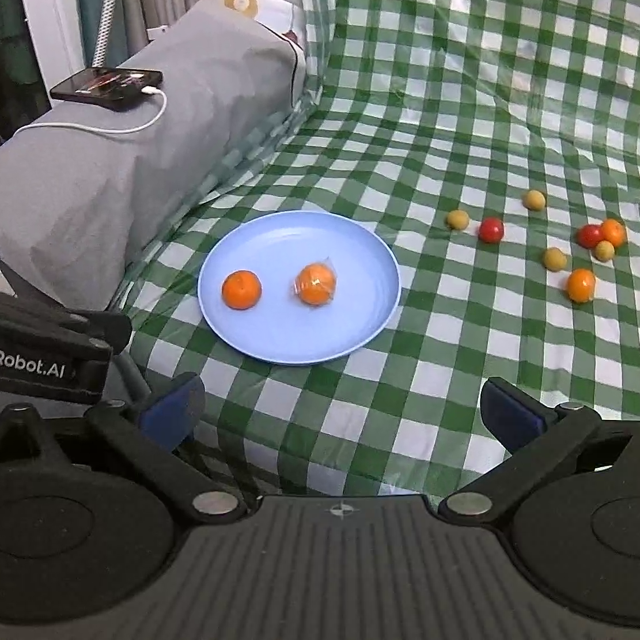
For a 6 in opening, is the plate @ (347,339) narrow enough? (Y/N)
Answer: N
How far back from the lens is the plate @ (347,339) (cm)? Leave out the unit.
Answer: 38.9
